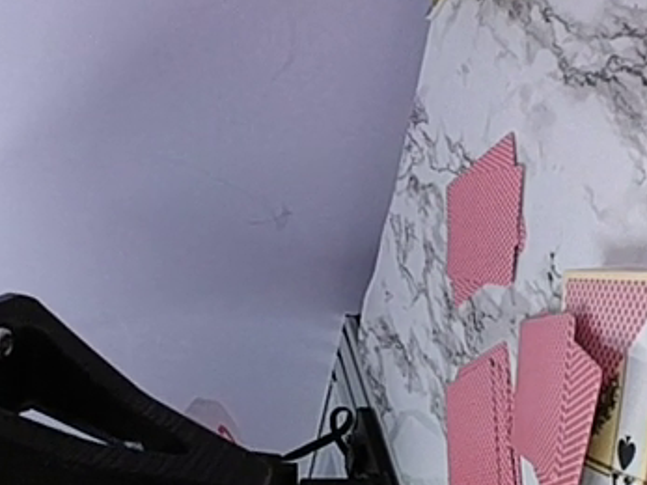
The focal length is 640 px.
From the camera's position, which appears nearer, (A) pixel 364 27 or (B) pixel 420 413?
(B) pixel 420 413

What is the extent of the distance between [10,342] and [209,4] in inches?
16.05

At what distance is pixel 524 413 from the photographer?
10.99 inches

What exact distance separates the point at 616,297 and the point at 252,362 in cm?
49.6

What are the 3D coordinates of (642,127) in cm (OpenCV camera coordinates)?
(12.6, -4.7, 23.1)

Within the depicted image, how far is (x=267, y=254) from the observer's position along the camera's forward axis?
1.976 ft

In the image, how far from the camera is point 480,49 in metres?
0.389

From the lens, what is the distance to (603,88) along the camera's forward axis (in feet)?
0.847

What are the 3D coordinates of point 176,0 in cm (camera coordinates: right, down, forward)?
(-11.4, -19.1, 47.3)

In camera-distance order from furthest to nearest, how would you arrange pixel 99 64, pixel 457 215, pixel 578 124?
1. pixel 99 64
2. pixel 457 215
3. pixel 578 124

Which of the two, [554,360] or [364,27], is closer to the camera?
[554,360]

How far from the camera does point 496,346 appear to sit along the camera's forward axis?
1.098 feet

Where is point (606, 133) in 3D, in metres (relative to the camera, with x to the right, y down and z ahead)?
(0.121, -0.048, 0.254)

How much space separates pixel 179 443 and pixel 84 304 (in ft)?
1.688

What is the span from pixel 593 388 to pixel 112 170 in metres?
0.445

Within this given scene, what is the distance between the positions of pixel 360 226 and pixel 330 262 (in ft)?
0.151

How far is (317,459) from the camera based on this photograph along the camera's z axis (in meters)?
0.654

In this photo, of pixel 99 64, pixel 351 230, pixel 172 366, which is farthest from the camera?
pixel 172 366

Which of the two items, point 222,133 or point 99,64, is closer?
point 99,64

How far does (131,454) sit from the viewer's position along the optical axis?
0.333ft

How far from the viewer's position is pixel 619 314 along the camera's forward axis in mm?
208

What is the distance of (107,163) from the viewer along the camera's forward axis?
0.528 meters

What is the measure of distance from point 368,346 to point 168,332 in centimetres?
20.3
